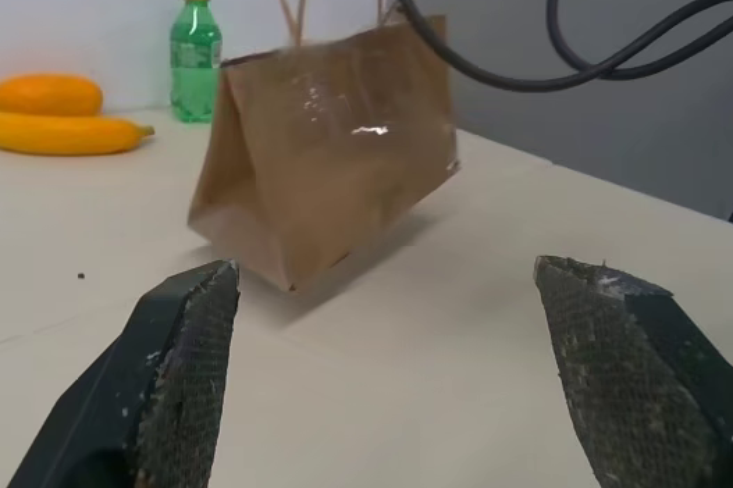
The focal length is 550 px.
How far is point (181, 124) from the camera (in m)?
0.684
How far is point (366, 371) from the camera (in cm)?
29.4
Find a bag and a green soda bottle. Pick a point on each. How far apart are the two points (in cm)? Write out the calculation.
Bag: pixel (324, 155), depth: about 32.9 cm
Green soda bottle: pixel (192, 52), depth: about 65.0 cm
Difference across the image: about 23.6 cm
Depth difference = 65.0 - 32.9 = 32.1 cm
Straight-line distance = sqrt(difference across the image^2 + depth difference^2) = sqrt(23.6^2 + 32.1^2) = 39.8 cm
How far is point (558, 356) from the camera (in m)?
0.095
